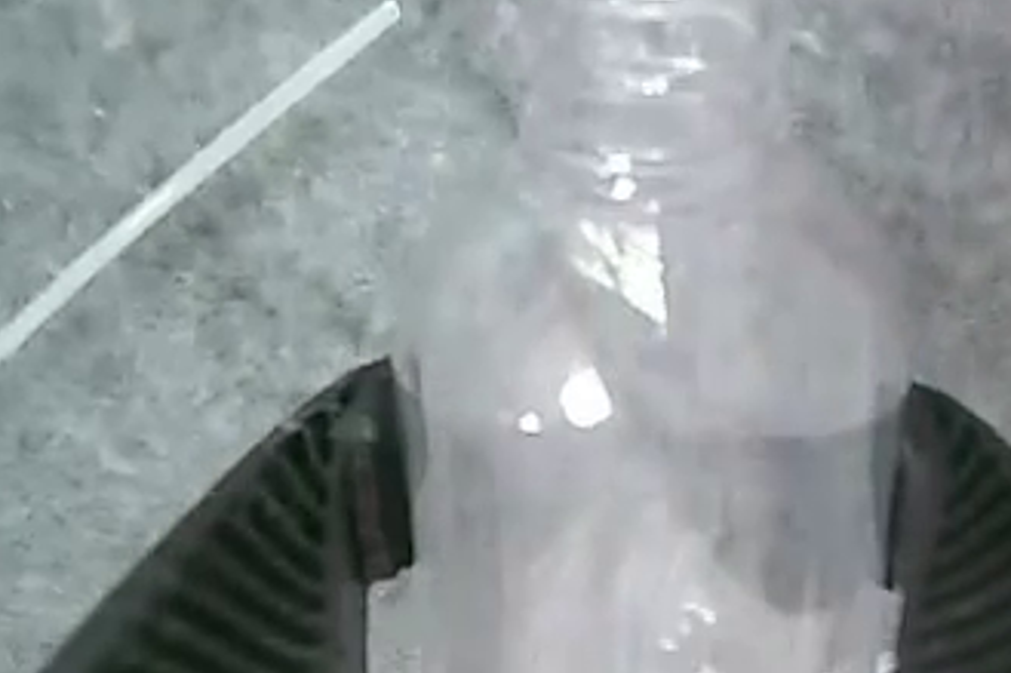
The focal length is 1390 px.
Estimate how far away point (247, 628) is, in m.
0.098
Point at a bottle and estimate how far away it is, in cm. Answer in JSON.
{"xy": [570, 496], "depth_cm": 12.8}
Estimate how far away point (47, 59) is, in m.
0.201
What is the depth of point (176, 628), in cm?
9.6
